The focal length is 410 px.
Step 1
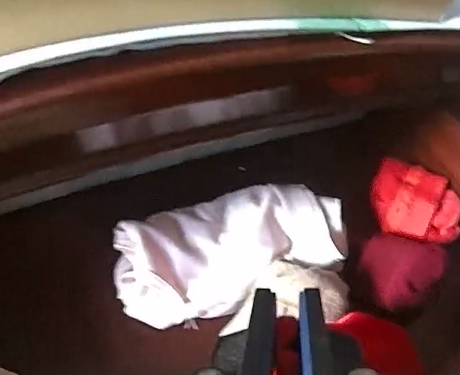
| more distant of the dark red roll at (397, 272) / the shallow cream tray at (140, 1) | the dark red roll |
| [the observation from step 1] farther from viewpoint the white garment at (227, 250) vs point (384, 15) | the white garment at (227, 250) |
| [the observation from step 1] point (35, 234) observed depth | 251 mm |
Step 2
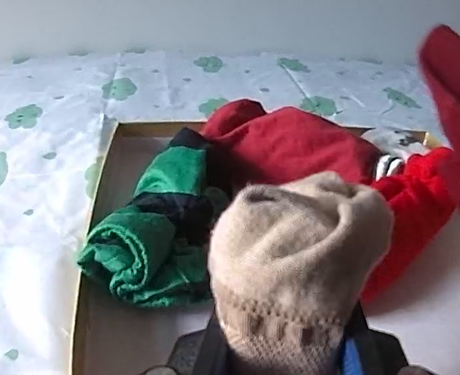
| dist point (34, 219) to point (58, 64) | 351 mm |
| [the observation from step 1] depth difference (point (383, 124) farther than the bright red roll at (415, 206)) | 66 mm |
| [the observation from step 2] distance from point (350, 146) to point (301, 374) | 228 mm |
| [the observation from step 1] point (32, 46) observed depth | 133 mm |
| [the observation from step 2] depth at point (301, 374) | 91 mm |
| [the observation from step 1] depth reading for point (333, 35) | 169 mm |
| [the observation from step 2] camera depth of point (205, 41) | 624 mm |
